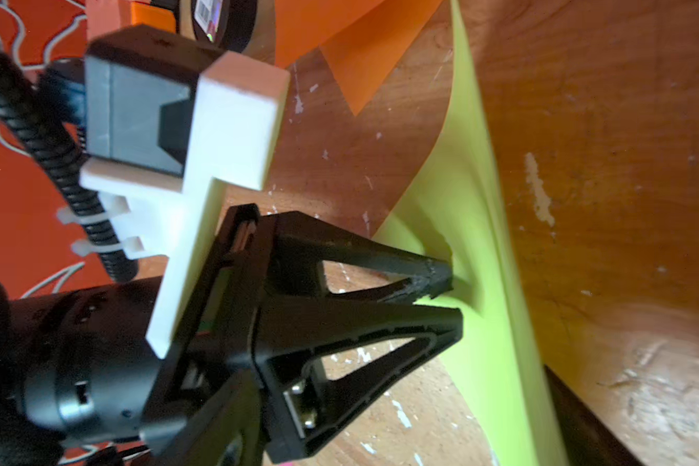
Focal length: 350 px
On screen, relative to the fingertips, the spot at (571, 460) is lower.
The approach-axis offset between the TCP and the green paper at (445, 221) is 8.4 cm.
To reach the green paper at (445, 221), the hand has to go right.
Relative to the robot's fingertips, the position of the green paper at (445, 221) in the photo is higher.
